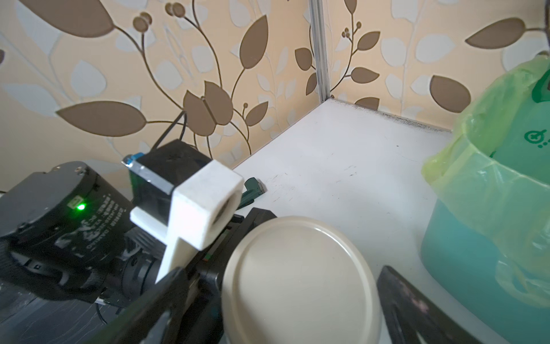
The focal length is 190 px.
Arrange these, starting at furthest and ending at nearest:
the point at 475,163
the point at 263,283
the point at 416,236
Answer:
the point at 416,236 > the point at 475,163 > the point at 263,283

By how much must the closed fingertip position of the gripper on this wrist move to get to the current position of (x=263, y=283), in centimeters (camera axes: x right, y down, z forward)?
(-1.0, 1.1, 1.4)

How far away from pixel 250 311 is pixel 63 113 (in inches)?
23.37

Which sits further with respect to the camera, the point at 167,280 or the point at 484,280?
the point at 484,280

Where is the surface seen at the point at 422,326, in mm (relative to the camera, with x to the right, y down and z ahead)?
(46, 48, 62)

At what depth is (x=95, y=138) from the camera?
0.473 m

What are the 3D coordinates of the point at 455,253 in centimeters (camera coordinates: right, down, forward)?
(21.6, 9.7, 23.6)

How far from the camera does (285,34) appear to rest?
0.652m

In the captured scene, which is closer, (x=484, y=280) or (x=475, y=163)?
(x=475, y=163)

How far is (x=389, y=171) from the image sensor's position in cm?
48.8

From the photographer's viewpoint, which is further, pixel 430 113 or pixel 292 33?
pixel 292 33

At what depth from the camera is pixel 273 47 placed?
0.647 meters

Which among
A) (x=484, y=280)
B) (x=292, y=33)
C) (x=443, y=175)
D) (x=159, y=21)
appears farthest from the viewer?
(x=292, y=33)

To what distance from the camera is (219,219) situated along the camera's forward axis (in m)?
0.102

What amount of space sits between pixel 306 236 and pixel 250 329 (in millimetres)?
57

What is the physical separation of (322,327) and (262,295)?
3.3cm

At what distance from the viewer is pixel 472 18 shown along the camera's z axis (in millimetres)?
398

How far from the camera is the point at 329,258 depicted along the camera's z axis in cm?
11.5

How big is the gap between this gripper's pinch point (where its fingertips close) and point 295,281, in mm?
17

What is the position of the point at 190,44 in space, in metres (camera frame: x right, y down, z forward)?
(-0.235, -0.306, 0.509)

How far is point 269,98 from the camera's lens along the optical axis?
0.716 meters

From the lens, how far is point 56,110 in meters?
0.416

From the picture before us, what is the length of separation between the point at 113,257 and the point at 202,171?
0.133 metres

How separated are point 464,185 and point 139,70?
63.3cm

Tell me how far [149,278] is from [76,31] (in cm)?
51.7

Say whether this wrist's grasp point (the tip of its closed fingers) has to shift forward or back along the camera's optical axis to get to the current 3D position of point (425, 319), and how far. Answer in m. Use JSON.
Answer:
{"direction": "back", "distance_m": 0.034}

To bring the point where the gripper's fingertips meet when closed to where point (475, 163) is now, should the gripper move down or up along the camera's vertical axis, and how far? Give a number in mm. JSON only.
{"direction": "up", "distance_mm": 54}
